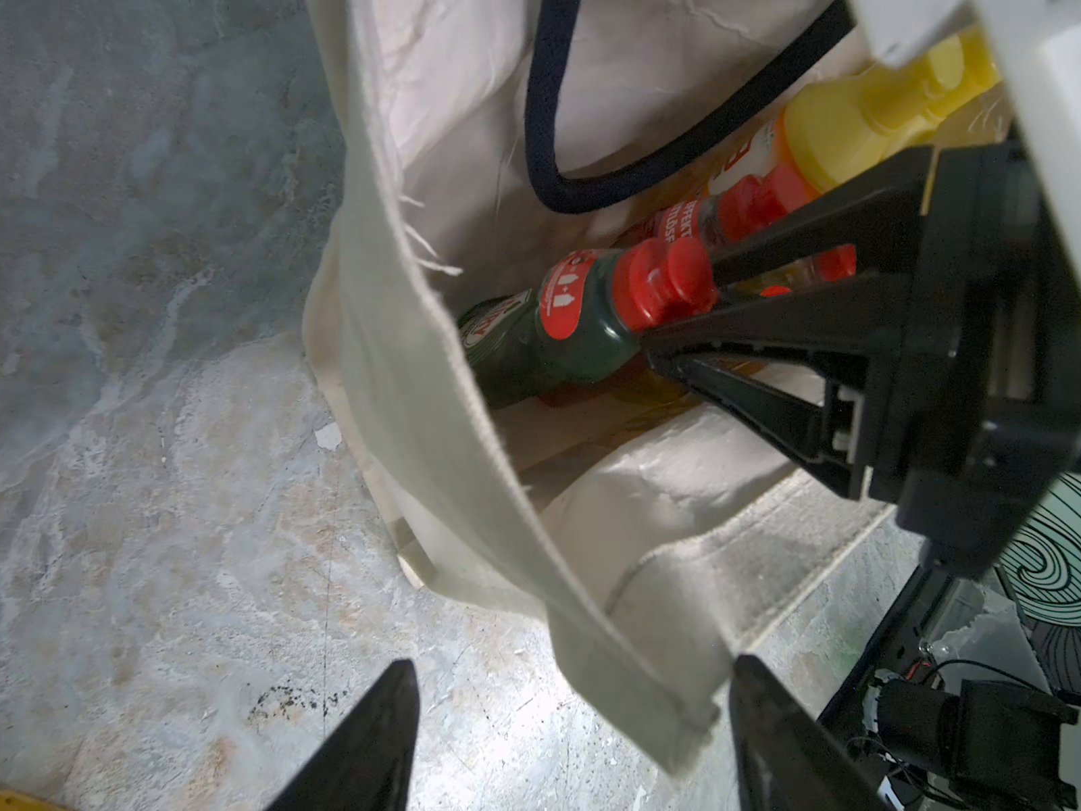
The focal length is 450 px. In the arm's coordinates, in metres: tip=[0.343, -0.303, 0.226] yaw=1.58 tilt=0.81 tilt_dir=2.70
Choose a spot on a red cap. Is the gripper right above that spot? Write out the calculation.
Red cap: at (665, 288)
Spot straight below the gripper: (562, 667)
Error right in the image ≈ 0.047 m
Error up in the image ≈ 0.103 m
Image right, in the arm's axes = (cos(yaw), sin(yaw)) = (cos(1.58), sin(1.58)) = (-0.009, 1.000)
Image up, in the arm's axes = (-sin(yaw), cos(yaw)) = (-1.000, -0.009)
Move = error right × image right + error up × image up = 0.047 × (-0.009, 1.000) + 0.103 × (-1.000, -0.009) = (-0.103, 0.046) m
Goal = tip + move = (0.343, -0.303) + (-0.103, 0.046) = (0.240, -0.257) m
Distance to move = √((-0.103)² + 0.046²) = 0.113 m
Lined up (within 0.02 m)? 0.113 ≥ 0.02, so no
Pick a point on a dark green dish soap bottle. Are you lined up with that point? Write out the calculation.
Dark green dish soap bottle: at (547, 336)
Spot straight below the gripper: (562, 667)
Error right in the image ≈ 0.024 m (as if seen from straight overhead; perspective puts the point's pixel left of the landing spot)
Error up in the image ≈ 0.102 m
Image right, in the arm's axes = (cos(yaw), sin(yaw)) = (cos(1.58), sin(1.58)) = (-0.009, 1.000)
Image up, in the arm's axes = (-sin(yaw), cos(yaw)) = (-1.000, -0.009)
Move = error right × image right + error up × image up = 0.024 × (-0.009, 1.000) + 0.102 × (-1.000, -0.009) = (-0.102, 0.023) m
Goal = tip + move = (0.343, -0.303) + (-0.102, 0.023) = (0.241, -0.280) m
Distance to move = √((-0.102)² + 0.023²) = 0.105 m
Lined up (within 0.02 m)? 0.105 ≥ 0.02, so no
